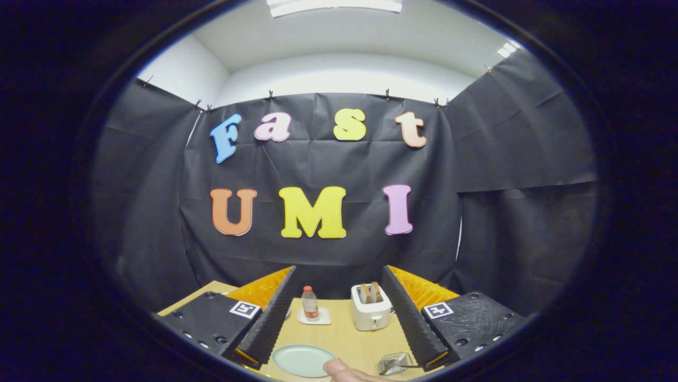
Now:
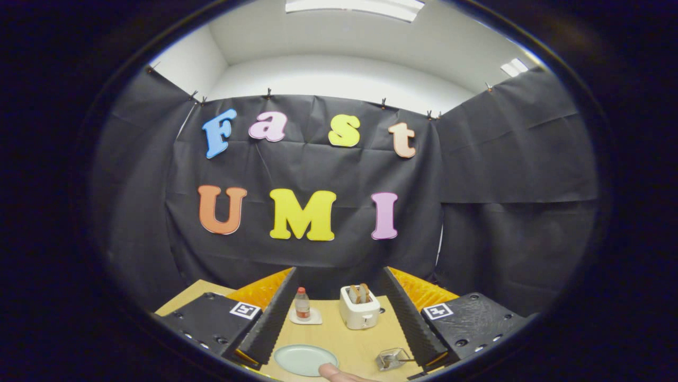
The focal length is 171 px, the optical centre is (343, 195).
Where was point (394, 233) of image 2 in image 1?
[409, 227]
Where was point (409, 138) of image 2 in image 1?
[418, 127]
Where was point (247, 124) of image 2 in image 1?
[252, 127]
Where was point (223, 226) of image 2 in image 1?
[235, 228]
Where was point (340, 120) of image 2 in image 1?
[344, 114]
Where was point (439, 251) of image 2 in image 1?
[459, 245]
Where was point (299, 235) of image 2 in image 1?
[310, 233]
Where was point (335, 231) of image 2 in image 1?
[347, 228]
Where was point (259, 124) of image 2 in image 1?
[264, 126]
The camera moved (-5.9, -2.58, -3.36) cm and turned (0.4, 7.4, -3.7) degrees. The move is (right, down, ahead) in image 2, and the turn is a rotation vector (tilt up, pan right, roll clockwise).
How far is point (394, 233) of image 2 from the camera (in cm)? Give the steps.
Match in image 1: (409, 227)
Lens distortion: too large to triangulate
Estimated depth ≈ 92.7 cm
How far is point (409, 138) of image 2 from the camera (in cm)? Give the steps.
Match in image 1: (418, 127)
Lens distortion: too large to triangulate
Estimated depth ≈ 106.1 cm
